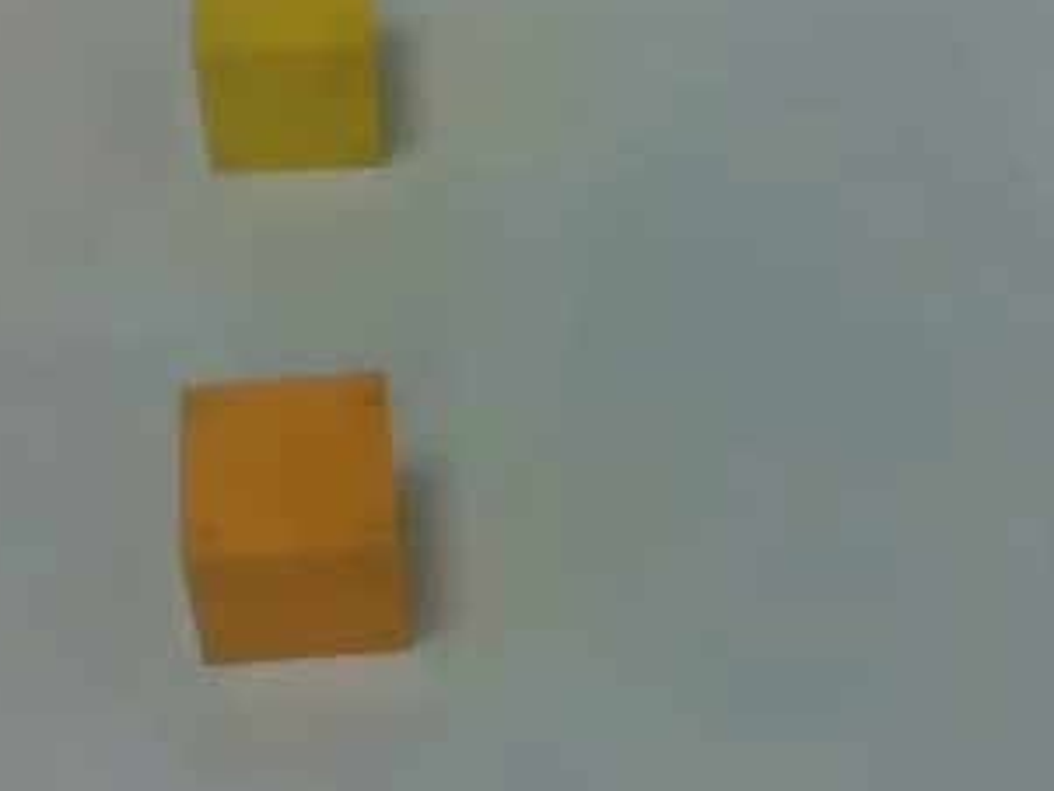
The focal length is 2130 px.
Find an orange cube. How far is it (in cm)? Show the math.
Location: (288, 540)
Endpoints: (279, 383), (300, 655)
Apparent size = √((300 - 279)² + (655 - 383)²) = 273 px
Real size ≈ 5.3 cm
Depth = focal length · real size / apparent size = 2130 · 5.3 / 273 = 41.4 cm
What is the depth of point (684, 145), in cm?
51.0
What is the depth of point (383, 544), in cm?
38.3
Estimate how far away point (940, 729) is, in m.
0.409
